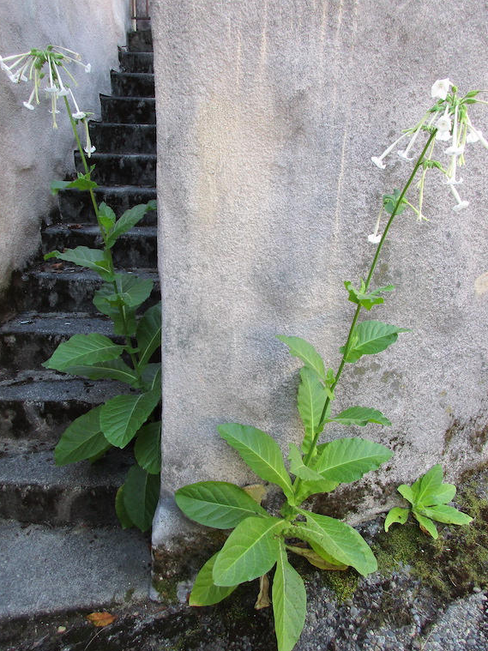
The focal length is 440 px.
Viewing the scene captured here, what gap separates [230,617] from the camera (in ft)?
5.80

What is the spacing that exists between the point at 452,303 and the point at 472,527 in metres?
1.11

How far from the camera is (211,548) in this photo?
1.90 metres

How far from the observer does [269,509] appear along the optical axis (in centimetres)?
197

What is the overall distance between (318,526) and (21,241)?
2638mm

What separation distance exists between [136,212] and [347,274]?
3.39 ft

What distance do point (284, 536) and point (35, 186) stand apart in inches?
112

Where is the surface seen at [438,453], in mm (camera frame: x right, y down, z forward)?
(945, 619, 2126)

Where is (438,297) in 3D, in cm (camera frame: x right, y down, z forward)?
(81, -12, 182)

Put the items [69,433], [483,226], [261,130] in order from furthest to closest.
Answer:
[69,433], [483,226], [261,130]

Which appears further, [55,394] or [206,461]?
[55,394]

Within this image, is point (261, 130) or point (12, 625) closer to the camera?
point (261, 130)

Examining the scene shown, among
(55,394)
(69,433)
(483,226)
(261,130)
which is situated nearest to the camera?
(261,130)

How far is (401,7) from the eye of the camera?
1.44 meters

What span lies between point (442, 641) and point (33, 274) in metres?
3.06

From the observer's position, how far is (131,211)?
2054 mm

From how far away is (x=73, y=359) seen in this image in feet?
6.38

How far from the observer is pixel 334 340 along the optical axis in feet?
5.87

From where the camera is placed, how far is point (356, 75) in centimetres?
147

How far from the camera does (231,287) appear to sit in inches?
65.0

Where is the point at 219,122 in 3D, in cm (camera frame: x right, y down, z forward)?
(-8, -69, 146)

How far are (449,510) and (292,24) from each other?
2126mm
